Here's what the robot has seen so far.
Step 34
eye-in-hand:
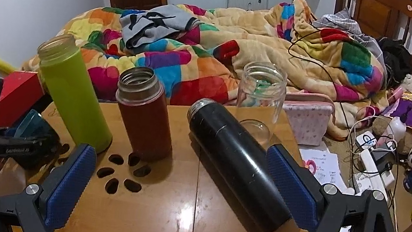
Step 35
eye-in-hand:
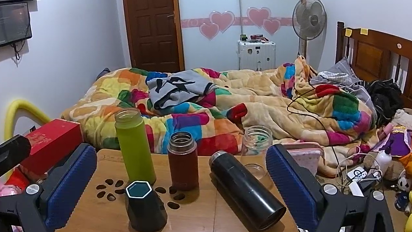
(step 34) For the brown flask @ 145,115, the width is 5.7 centimetres.
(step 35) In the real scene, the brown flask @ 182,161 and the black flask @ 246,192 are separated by 13.8 centimetres, point to point.
